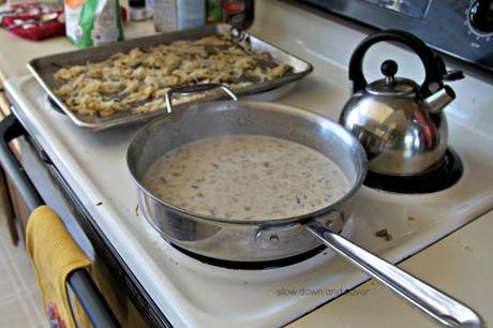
Input: Longest visible extent of the creamy mushroom sauce at x=247, y=178? A rough figure will do. Say it as you would aloud.
Output: Twenty-five centimetres
Input: What distance separates the creamy mushroom sauce at x=247, y=178 from the camera? A rough figure will do. Say it as you would aloud.
Output: One hundred one centimetres
Input: Please work out how wide the stainless steel kettle at x=400, y=109 is. A rough figure will do. Say it as you would aloud.
Output: Nineteen centimetres
Input: Compute the depth of the metal baking sheet at x=107, y=50 in camera coordinates. A rough figure will do. Say it as you would aloud.
Output: One hundred thirty-nine centimetres
